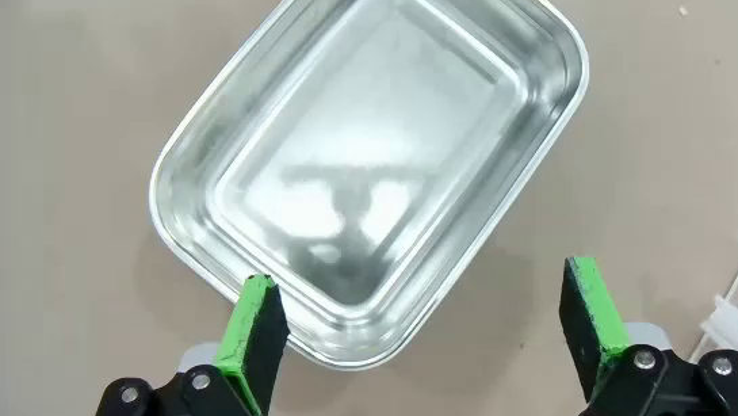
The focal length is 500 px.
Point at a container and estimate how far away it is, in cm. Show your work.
Pixel: (356, 152)
Opposite edges: (246, 42), (493, 227)
Span in pixels = sqrt((493 - 246)^2 + (227 - 42)^2) = 309 px
True span ≈ 14.9 cm
Distance = focal length * true span / span in pixels = 500 * 14.9 / 309 = 24.1 cm
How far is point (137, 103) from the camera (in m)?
0.234
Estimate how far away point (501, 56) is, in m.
0.268
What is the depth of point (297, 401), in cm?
23.7
